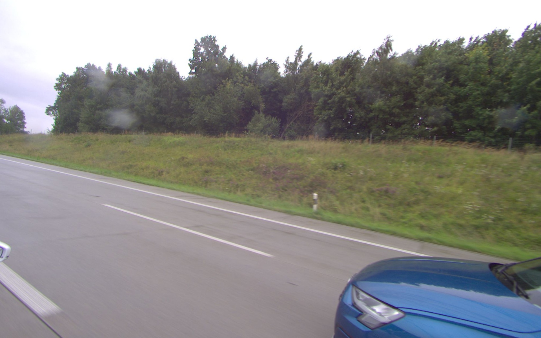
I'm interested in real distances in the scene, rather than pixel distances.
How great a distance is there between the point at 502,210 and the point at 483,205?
0.74m

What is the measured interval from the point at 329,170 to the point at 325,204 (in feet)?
16.5

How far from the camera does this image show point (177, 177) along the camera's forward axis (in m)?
22.7

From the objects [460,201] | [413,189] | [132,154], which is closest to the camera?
[460,201]

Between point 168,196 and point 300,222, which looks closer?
point 300,222

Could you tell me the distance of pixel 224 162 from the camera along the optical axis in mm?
24255

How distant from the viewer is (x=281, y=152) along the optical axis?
25157 millimetres

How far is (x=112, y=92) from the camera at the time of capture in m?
58.6

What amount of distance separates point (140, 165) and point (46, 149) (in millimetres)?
23292

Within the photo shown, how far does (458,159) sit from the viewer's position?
1894cm

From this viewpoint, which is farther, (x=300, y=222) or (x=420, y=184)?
(x=420, y=184)

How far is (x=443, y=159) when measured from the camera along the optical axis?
766 inches

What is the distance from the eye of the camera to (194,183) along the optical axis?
2108 centimetres

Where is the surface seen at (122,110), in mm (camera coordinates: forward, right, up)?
(55625, -29919, 12776)

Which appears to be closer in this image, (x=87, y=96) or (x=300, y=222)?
(x=300, y=222)

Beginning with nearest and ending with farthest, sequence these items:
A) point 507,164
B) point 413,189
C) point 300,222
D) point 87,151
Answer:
point 300,222, point 413,189, point 507,164, point 87,151

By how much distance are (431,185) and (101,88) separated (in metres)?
63.4

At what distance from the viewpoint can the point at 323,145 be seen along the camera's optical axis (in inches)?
986

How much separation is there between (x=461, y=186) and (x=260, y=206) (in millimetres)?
11420

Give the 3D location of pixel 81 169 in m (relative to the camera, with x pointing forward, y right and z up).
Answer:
(22.89, -15.64, 0.51)

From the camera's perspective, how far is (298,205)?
1596 cm

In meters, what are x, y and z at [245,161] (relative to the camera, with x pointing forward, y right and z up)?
(23.89, -2.23, 1.25)

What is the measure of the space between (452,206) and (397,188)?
2899mm
